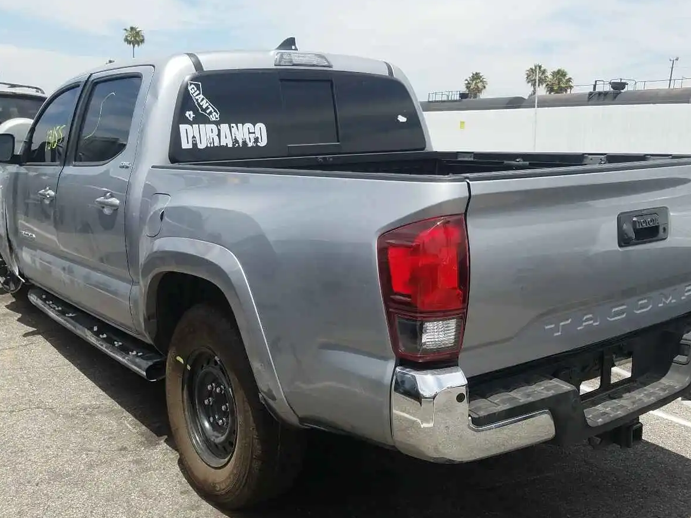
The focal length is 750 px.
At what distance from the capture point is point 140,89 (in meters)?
3.99

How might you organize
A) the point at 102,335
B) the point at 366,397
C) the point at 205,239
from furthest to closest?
the point at 102,335
the point at 205,239
the point at 366,397

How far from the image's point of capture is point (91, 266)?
447cm

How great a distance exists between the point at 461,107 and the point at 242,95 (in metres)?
27.6

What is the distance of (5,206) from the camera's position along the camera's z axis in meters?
6.00

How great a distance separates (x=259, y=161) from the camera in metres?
4.11

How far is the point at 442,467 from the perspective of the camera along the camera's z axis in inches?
149

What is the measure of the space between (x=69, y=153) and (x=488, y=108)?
2587 centimetres

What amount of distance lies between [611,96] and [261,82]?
74.2ft

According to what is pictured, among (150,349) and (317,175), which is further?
(150,349)

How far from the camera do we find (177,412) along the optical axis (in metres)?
3.61

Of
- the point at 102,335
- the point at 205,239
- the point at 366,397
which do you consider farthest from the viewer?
the point at 102,335

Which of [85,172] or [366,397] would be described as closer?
[366,397]

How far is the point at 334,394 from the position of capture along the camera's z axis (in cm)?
257

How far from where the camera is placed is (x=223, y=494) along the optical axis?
10.7 ft

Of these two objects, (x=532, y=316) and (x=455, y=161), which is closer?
(x=532, y=316)

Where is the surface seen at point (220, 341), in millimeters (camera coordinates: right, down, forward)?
(-515, 344, 3113)

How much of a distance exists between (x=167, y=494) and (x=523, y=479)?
68.4 inches

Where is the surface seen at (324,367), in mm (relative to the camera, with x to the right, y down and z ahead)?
(-71, 376, 2577)

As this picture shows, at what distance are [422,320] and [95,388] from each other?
10.9 feet

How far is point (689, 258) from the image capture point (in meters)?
3.06

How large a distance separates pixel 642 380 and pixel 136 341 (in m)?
2.77

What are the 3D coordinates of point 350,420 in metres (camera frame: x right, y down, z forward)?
(0.02, 0.55, 2.54)
